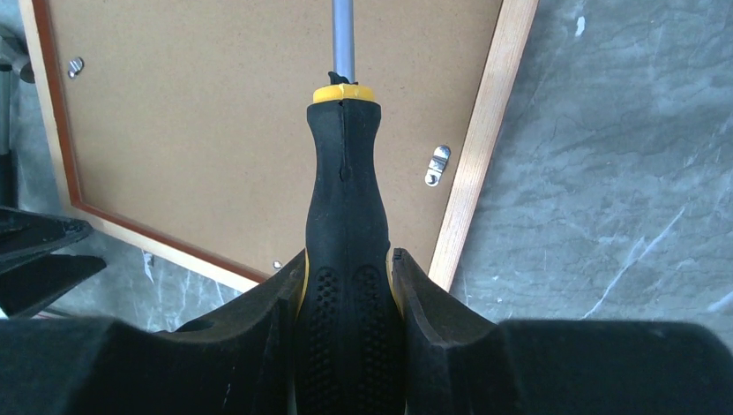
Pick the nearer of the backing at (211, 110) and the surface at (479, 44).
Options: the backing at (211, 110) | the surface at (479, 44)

the surface at (479, 44)

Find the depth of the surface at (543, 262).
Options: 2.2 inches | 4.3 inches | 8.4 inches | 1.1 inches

8.4 inches

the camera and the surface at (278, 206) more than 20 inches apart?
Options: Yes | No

No

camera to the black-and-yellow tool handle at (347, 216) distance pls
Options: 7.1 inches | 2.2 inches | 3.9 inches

3.9 inches

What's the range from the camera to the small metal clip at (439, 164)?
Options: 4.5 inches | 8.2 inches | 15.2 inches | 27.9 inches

8.2 inches

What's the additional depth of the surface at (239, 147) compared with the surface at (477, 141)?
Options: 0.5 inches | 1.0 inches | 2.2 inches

2.2 inches

